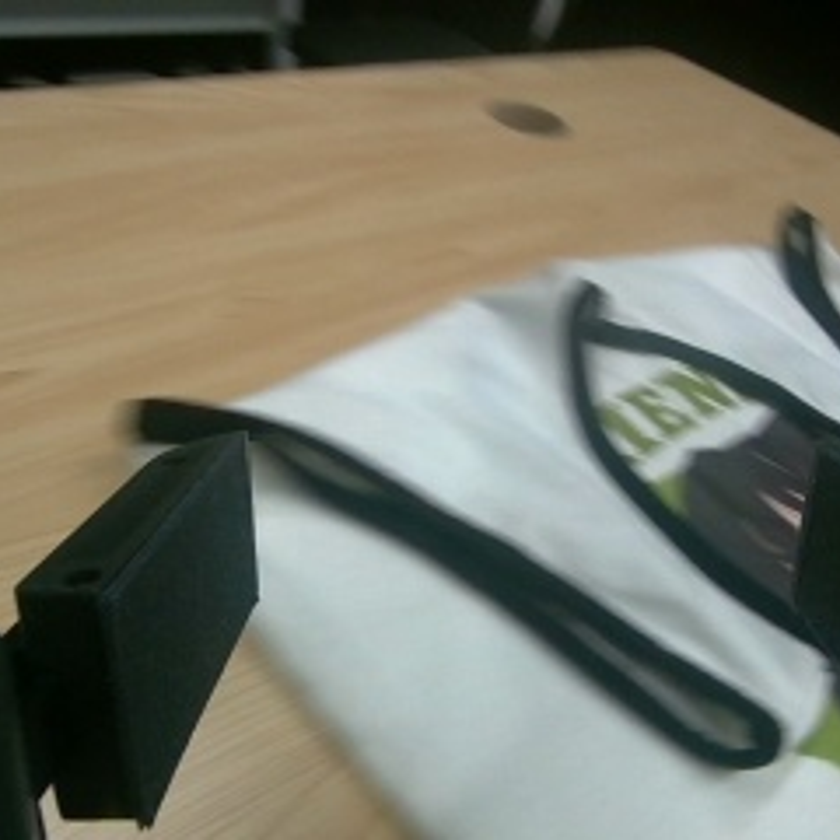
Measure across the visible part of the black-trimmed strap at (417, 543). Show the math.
Actual size ≈ 17.1 cm
Edges: (168, 400), (778, 751)
Apparent size = sqrt((778 - 168)^2 + (751 - 400)^2) = 704 px
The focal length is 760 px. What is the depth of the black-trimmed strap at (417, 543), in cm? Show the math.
Depth = focal length * actual size / apparent size = 760 * 17.1 / 704 = 18.5 cm
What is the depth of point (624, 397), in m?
0.266
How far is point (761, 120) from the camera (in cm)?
54.5
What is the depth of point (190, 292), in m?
0.267
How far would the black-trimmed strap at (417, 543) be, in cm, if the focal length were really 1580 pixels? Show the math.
Depth = focal length * actual size / apparent size = 1580 * 17.1 / 704 = 38.4 cm
